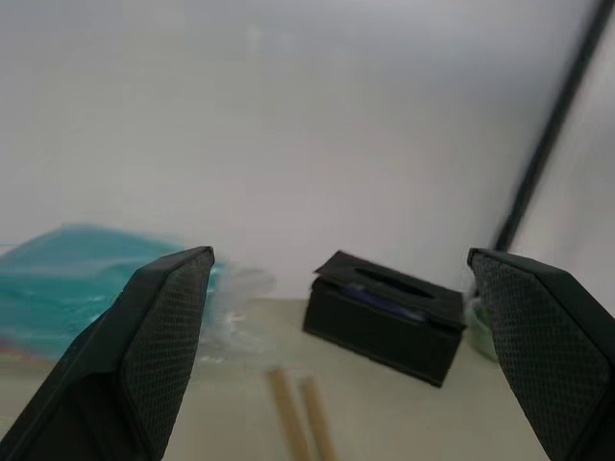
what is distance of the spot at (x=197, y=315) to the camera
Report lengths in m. about 0.091 m
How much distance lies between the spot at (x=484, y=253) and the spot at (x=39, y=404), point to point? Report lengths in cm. about 9.6 cm
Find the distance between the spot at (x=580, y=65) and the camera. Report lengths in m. about 0.744 m
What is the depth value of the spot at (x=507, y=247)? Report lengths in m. about 0.894 m
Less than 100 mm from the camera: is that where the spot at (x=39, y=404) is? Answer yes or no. yes
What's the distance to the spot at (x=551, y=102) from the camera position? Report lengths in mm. about 782 mm
